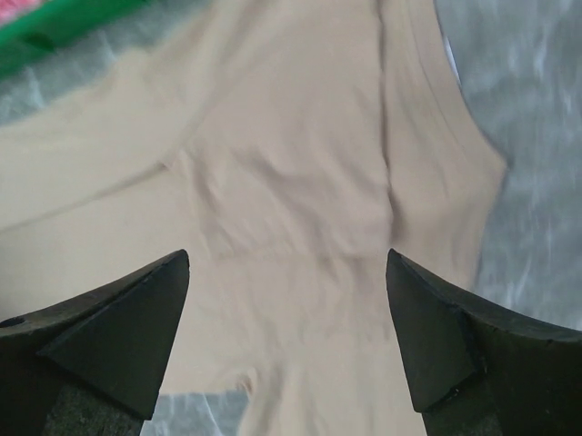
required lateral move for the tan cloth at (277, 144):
left
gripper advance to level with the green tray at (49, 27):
24.8 centimetres
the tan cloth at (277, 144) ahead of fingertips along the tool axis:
15.7 centimetres
